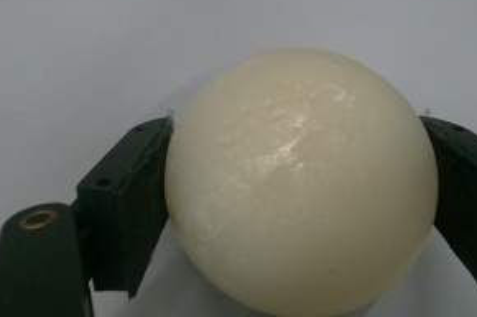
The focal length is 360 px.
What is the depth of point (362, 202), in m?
0.070
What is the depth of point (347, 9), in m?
0.144
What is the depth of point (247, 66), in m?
0.085
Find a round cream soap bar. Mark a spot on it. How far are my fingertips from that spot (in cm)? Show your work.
Where the fingertips would meet: at (287, 143), depth ≈ 11.4 cm
Round cream soap bar: at (301, 179), depth ≈ 7.0 cm
Forward = object depth - fingertip depth = 7.0 - 11.4 = -4.4 cm
Right of the fingertips ≈ -0.1 cm
Down from the fingertips ≈ 0.4 cm
Straight-line distance = √(forward² + right² + down²) = √((-4.4)² + (-0.1)² + 0.4²) = 4.4 cm
